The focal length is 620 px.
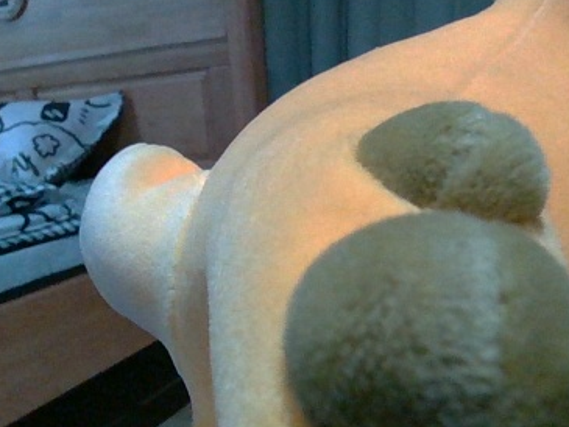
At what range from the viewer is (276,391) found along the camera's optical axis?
0.07m

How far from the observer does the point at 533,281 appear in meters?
0.07

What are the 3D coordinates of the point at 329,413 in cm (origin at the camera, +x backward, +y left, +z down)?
(-6.6, -0.5, 2.2)

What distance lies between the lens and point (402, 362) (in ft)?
0.20

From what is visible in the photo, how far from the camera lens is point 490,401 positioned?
5.8 centimetres

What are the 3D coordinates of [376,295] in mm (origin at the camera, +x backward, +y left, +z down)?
(-67, -10, 9)

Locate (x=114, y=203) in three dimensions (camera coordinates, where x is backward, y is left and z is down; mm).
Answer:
(-159, 43, -2)

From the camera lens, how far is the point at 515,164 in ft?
0.23

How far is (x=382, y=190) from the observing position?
74mm

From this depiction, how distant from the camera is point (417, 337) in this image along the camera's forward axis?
61mm

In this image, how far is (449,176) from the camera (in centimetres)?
7.1

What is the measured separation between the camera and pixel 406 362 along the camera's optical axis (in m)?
0.06
